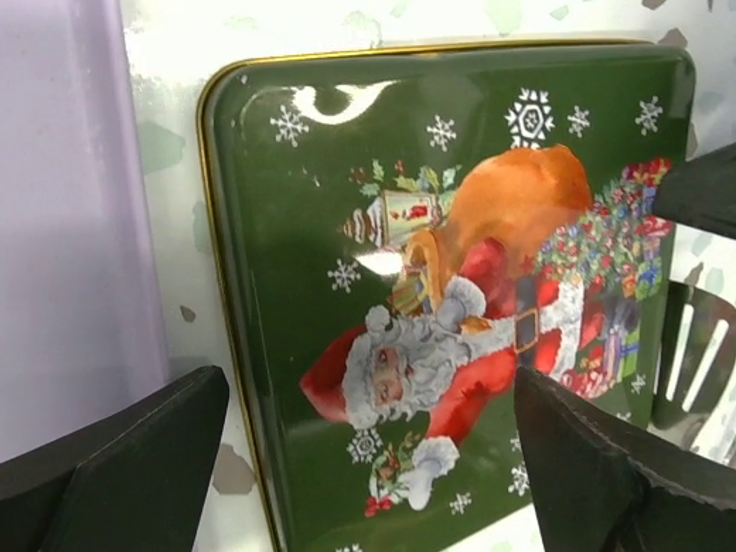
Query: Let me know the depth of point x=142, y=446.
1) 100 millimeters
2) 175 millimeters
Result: 1
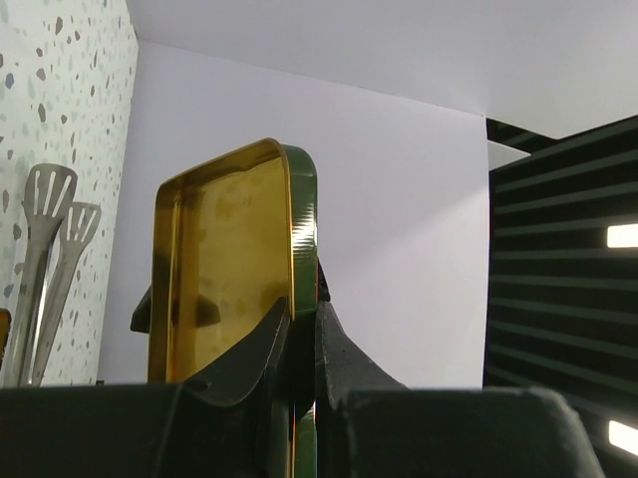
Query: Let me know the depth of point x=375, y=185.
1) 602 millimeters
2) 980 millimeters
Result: 2
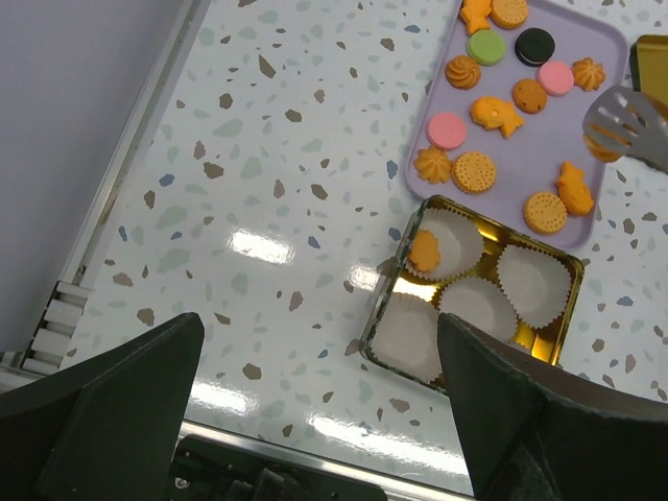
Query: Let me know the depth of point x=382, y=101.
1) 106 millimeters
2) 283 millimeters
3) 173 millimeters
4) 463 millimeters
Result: 4
